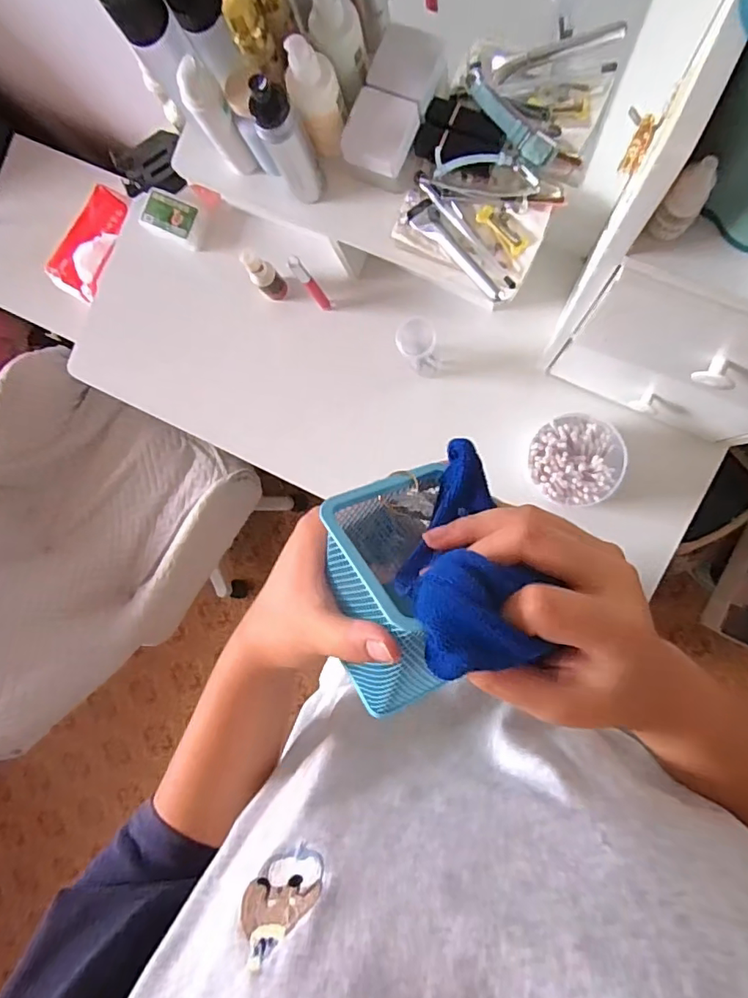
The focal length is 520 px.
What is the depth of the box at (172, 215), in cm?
67.2
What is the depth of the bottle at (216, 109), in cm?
49.1
